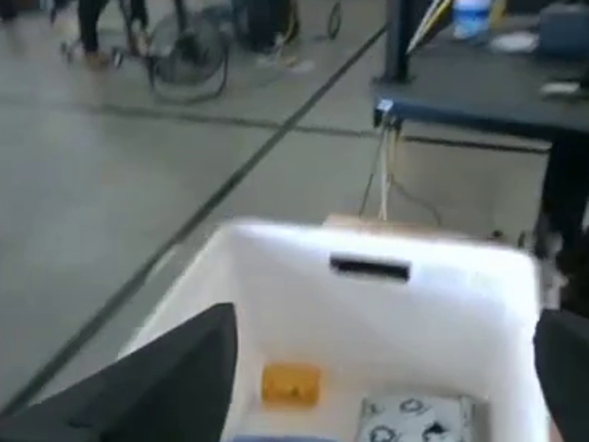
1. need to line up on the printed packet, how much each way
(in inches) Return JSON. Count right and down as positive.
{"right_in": 2.0, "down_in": 11.0}
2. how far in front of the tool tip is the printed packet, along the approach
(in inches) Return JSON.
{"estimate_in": 11.3}
